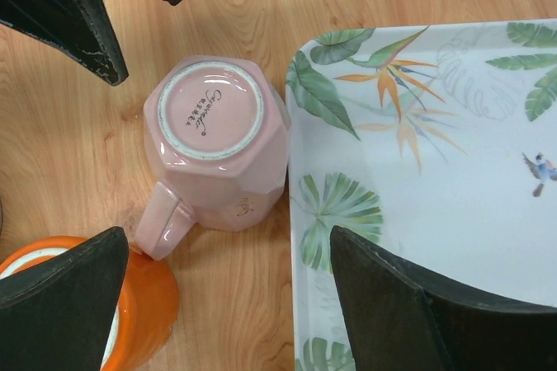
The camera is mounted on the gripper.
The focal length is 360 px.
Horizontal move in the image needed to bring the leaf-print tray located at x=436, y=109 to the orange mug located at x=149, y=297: left.
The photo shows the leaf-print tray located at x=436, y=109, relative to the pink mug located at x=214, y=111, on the right.
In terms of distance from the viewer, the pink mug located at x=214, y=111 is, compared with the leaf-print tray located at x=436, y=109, closer.
